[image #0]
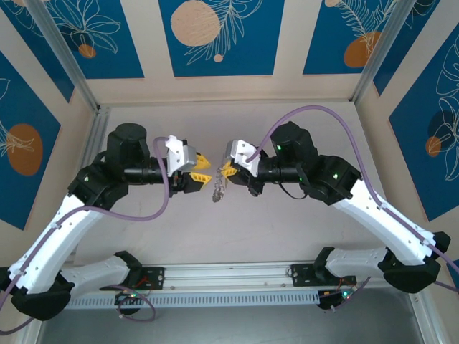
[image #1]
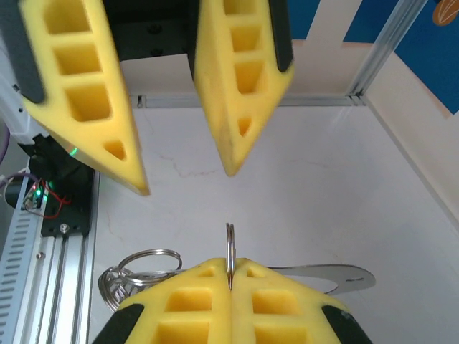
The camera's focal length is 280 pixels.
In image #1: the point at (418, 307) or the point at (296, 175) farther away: point at (296, 175)
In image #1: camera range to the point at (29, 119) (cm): 35
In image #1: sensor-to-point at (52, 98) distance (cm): 7
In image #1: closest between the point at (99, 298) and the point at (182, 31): point at (182, 31)
